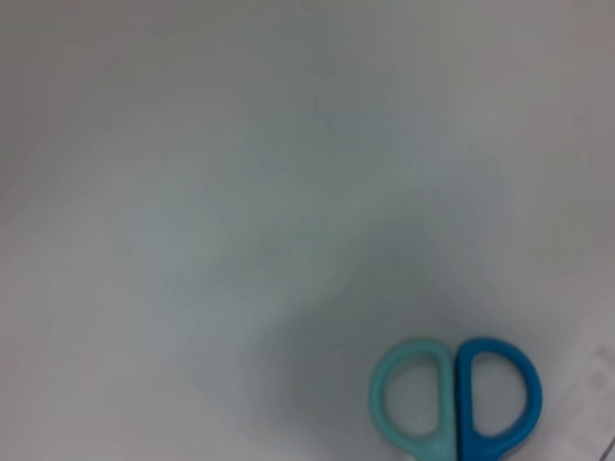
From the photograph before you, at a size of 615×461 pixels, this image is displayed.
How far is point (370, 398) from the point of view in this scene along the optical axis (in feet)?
0.62

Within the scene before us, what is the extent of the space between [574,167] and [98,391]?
173 mm

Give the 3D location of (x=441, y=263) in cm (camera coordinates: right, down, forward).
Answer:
(4.2, 1.1, 19.2)

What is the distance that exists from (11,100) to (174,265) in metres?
0.08

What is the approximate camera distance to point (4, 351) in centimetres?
19.5

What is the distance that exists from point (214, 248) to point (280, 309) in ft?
0.10

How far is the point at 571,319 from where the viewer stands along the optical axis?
190 mm

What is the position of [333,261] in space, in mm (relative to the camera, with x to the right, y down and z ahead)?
(7, 10, 194)

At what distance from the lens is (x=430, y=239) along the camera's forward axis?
0.632ft

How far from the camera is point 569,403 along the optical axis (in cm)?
18.8

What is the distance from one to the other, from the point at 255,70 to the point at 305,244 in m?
0.06

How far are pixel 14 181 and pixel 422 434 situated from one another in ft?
0.52

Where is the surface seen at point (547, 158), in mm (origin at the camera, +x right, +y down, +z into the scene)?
(76, -24, 191)

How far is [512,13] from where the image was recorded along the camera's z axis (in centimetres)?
19.4

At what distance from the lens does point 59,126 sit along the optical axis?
0.20 m

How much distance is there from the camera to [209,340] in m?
0.19

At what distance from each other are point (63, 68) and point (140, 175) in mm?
46

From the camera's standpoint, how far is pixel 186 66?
199mm
